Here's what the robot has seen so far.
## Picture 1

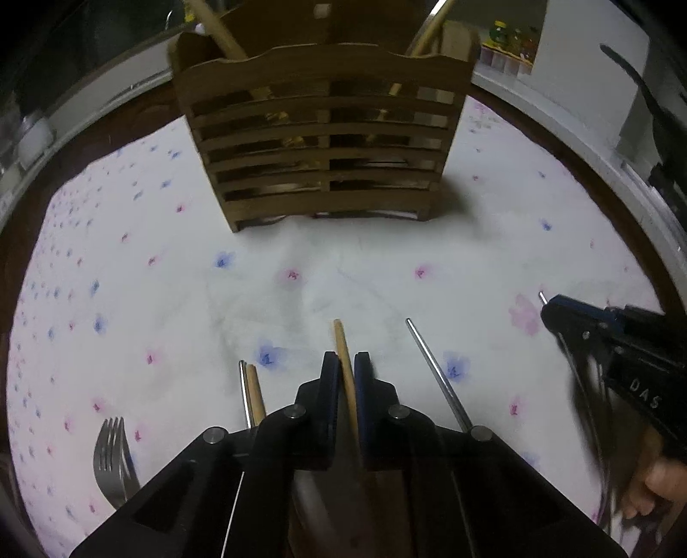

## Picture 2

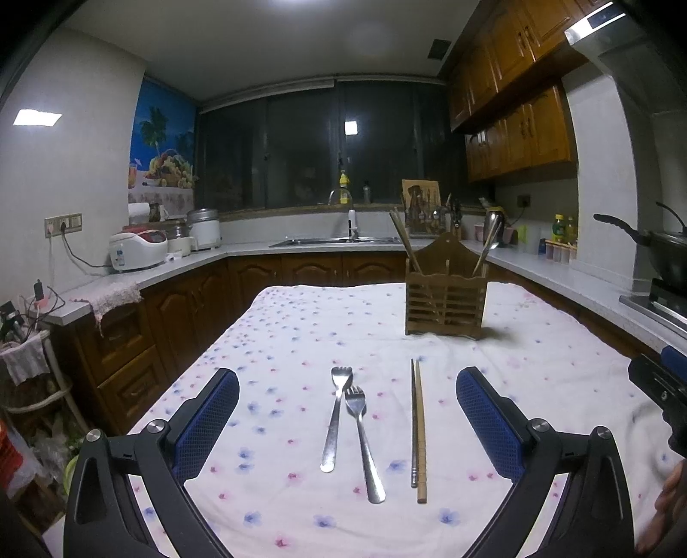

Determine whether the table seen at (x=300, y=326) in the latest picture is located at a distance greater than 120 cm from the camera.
nope

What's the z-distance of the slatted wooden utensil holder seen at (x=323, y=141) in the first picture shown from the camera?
The depth of the slatted wooden utensil holder seen at (x=323, y=141) in the first picture shown is 11.5 cm.

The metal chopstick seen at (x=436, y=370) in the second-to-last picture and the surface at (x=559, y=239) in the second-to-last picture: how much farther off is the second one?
Along the depth axis, the surface at (x=559, y=239) in the second-to-last picture lies beyond the metal chopstick seen at (x=436, y=370) in the second-to-last picture by 4.9 cm.

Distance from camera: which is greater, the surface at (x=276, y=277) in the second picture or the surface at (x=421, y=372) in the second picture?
Of the two, the surface at (x=276, y=277) in the second picture and the surface at (x=421, y=372) in the second picture, the farther is the surface at (x=276, y=277) in the second picture.

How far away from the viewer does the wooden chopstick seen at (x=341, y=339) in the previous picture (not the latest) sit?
Looking through the camera, the wooden chopstick seen at (x=341, y=339) in the previous picture (not the latest) is about 12.7 cm away.

